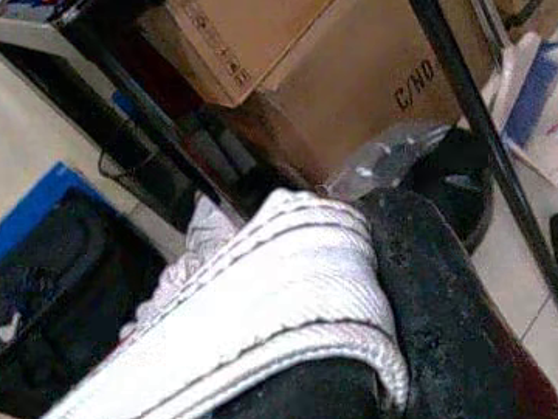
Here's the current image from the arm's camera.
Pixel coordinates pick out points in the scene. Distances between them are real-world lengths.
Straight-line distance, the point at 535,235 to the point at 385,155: 37.5 centimeters.
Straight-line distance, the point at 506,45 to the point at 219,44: 49.5 centimeters.
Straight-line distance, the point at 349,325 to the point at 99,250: 128.2 centimeters.
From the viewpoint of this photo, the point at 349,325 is 6.4 centimeters away.
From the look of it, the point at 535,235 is 73.6 centimeters from the camera.
